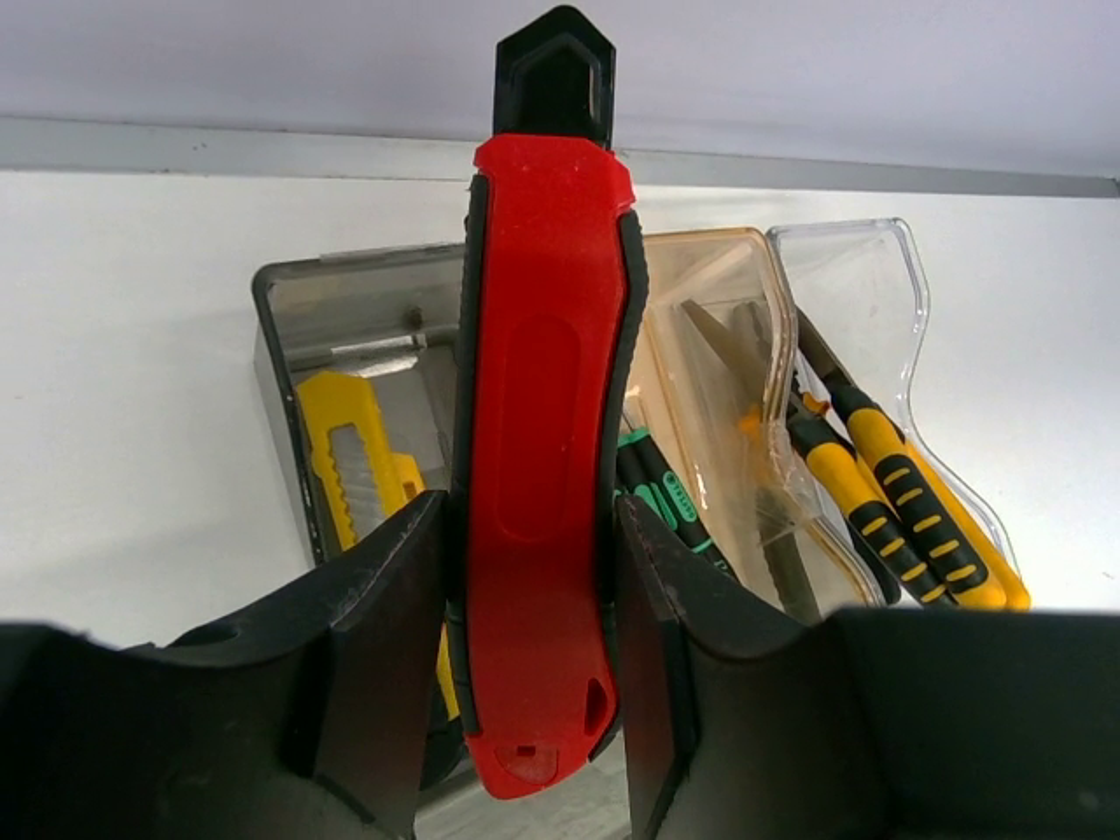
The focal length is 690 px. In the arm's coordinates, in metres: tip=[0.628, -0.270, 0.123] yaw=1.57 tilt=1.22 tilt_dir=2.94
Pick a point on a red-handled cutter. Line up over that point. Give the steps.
Red-handled cutter: pixel (539, 438)
Where the gripper would land: (526, 509)
Offset right in the picture: about -0.012 m
Offset up in the picture: about 0.007 m
Picture right, in the arm's axes = (cos(yaw), sin(yaw)) = (cos(1.57), sin(1.57)) = (0.001, 1.000)
Picture up, in the arm's axes = (-sin(yaw), cos(yaw)) = (-1.000, 0.001)
Move = offset right * picture right + offset up * picture up = -0.012 * (0.001, 1.000) + 0.007 * (-1.000, 0.001) = (-0.007, -0.012) m
New position = tip + move = (0.628, -0.270) + (-0.007, -0.012) = (0.621, -0.282) m
Distance to move = sqrt((-0.007)^2 + (-0.012)^2) = 0.014 m
Lined up to begin with (within 0.02 m)? 0.014 < 0.02, so yes
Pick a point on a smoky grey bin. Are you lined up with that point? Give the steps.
Smoky grey bin: pixel (333, 307)
Where the gripper would land: (526, 509)
Offset right in the picture: about -0.038 m
Offset up in the picture: about 0.058 m
Picture right, in the arm's axes = (cos(yaw), sin(yaw)) = (cos(1.57), sin(1.57)) = (0.001, 1.000)
Picture up, in the arm's axes = (-sin(yaw), cos(yaw)) = (-1.000, 0.001)
Move = offset right * picture right + offset up * picture up = -0.038 * (0.001, 1.000) + 0.058 * (-1.000, 0.001) = (-0.058, -0.038) m
New position = tip + move = (0.628, -0.270) + (-0.058, -0.038) = (0.570, -0.308) m
Distance to move = sqrt((-0.058)^2 + (-0.038)^2) = 0.069 m
Lined up (within 0.02 m)? 0.069 >= 0.02, so no
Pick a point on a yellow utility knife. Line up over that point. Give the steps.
Yellow utility knife: pixel (350, 464)
Where the gripper would land: (526, 509)
Offset right in the picture: about -0.024 m
Offset up in the picture: about 0.021 m
Picture right, in the arm's axes = (cos(yaw), sin(yaw)) = (cos(1.57), sin(1.57)) = (0.001, 1.000)
Picture up, in the arm's axes = (-sin(yaw), cos(yaw)) = (-1.000, 0.001)
Move = offset right * picture right + offset up * picture up = -0.024 * (0.001, 1.000) + 0.021 * (-1.000, 0.001) = (-0.021, -0.024) m
New position = tip + move = (0.628, -0.270) + (-0.021, -0.024) = (0.607, -0.294) m
Distance to move = sqrt((-0.021)^2 + (-0.024)^2) = 0.032 m
Lined up to begin with (within 0.02 m)? 0.032 >= 0.02, so no
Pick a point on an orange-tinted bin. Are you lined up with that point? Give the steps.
Orange-tinted bin: pixel (702, 331)
Where the gripper would land: (526, 509)
Offset right in the picture: about 0.103 m
Offset up in the picture: about 0.086 m
Picture right, in the arm's axes = (cos(yaw), sin(yaw)) = (cos(1.57), sin(1.57)) = (0.001, 1.000)
Picture up, in the arm's axes = (-sin(yaw), cos(yaw)) = (-1.000, 0.001)
Move = offset right * picture right + offset up * picture up = 0.103 * (0.001, 1.000) + 0.086 * (-1.000, 0.001) = (-0.086, 0.103) m
New position = tip + move = (0.628, -0.270) + (-0.086, 0.103) = (0.542, -0.167) m
Distance to move = sqrt((-0.086)^2 + 0.103^2) = 0.134 m
Lined up (within 0.02 m)? 0.134 >= 0.02, so no
